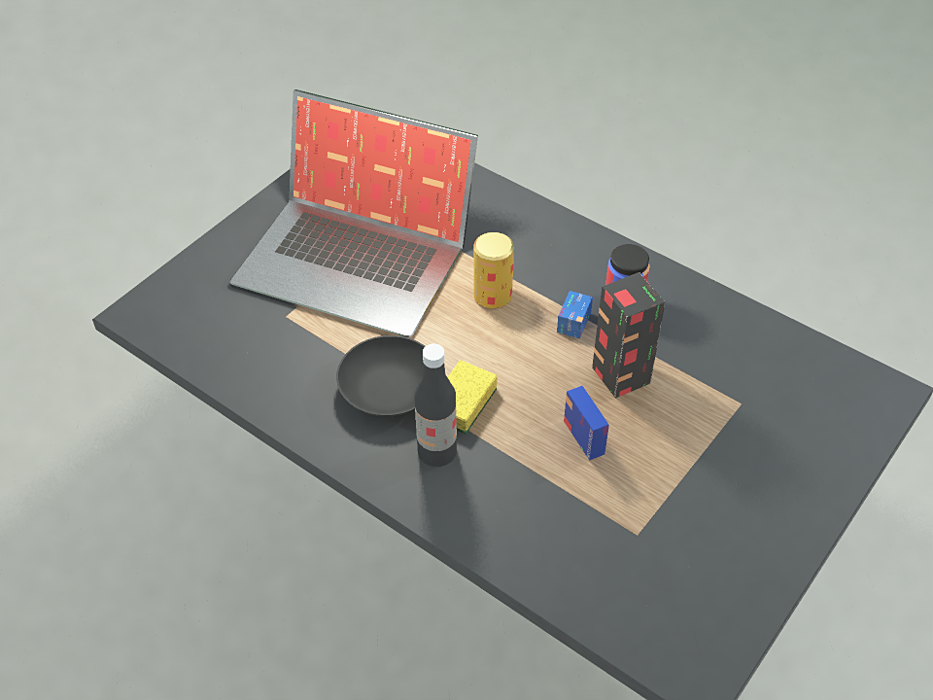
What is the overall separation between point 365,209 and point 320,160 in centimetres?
11.8

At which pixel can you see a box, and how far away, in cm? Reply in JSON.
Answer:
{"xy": [627, 333], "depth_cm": 173.4}

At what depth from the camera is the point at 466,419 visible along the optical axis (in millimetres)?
1779

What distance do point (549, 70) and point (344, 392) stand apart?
2076 mm

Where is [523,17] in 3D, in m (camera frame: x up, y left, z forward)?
(1.086, -0.186, 3.811)

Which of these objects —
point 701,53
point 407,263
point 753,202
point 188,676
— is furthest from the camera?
point 701,53

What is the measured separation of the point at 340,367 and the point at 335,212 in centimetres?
39.0

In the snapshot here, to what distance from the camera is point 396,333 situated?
1.926 m

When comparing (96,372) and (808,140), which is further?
(808,140)

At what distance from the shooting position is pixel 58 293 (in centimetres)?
300.1

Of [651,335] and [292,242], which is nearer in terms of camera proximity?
[651,335]

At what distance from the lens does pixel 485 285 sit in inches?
76.09

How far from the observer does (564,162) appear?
10.933 ft

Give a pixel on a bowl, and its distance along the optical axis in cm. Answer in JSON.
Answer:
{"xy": [382, 374], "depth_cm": 187.6}

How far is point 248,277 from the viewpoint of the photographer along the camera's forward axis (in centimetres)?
201.0

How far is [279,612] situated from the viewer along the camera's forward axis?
2.402 metres

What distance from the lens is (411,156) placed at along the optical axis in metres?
2.006

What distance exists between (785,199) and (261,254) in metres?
1.732

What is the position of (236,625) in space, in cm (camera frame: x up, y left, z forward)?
(-56.4, 47.0, 238.2)
